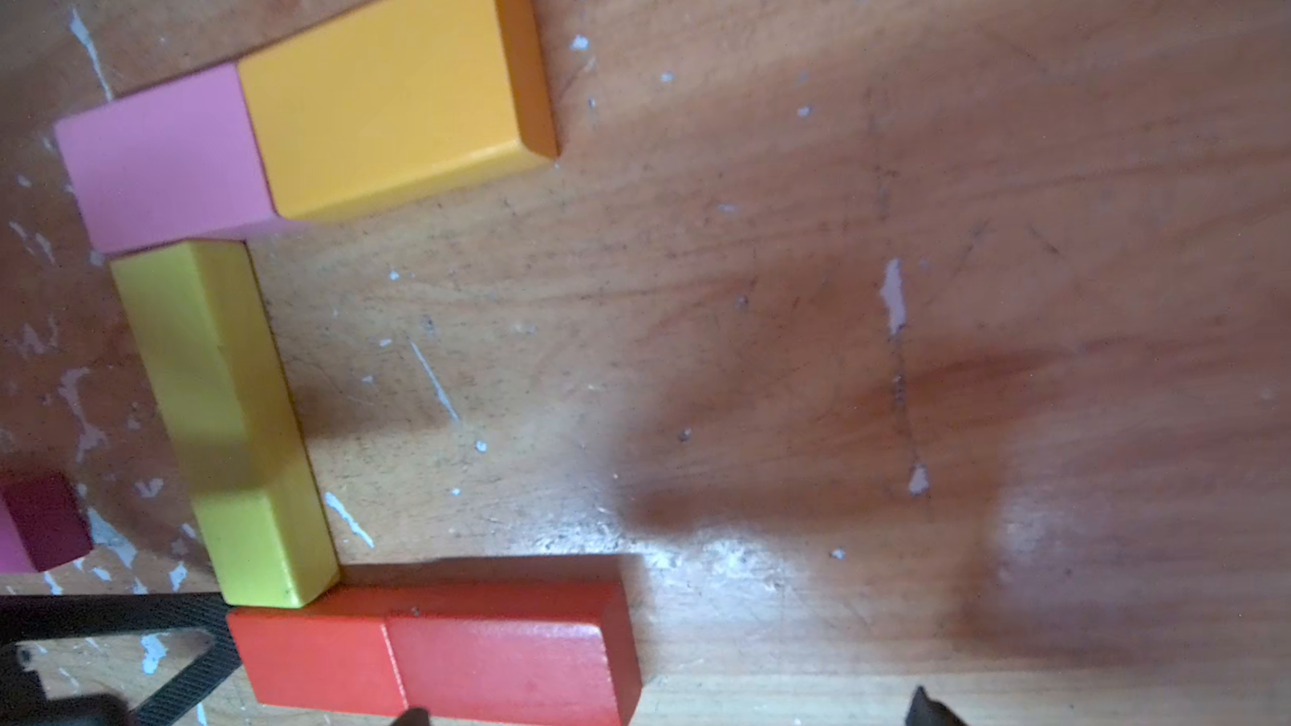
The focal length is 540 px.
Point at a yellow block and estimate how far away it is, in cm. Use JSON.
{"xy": [188, 289], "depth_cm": 13.3}
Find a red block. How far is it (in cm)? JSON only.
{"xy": [499, 650], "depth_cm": 13.1}
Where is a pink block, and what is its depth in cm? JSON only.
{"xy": [162, 156], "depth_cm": 12.3}
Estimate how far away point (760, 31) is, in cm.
9.8
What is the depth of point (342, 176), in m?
0.11
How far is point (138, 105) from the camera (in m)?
0.12
